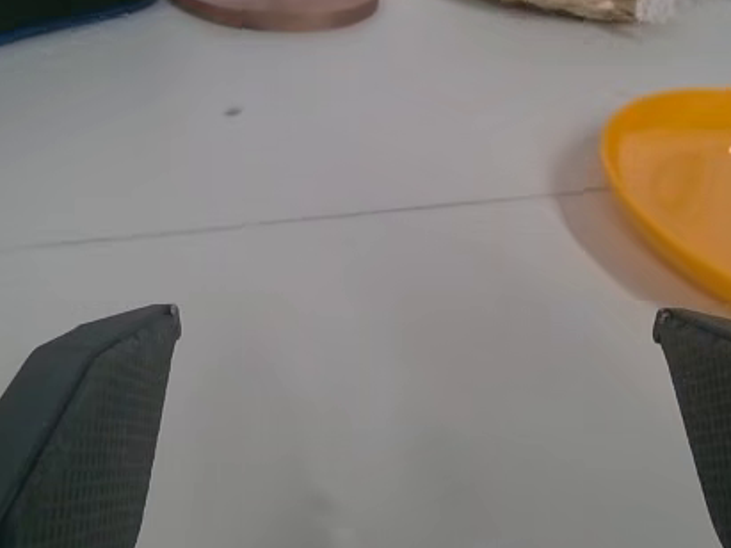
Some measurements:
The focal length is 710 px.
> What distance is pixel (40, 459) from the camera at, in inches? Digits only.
2.5
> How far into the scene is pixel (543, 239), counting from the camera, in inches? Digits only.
11.2
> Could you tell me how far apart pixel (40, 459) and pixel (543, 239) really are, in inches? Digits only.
9.7
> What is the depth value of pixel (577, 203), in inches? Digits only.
12.2
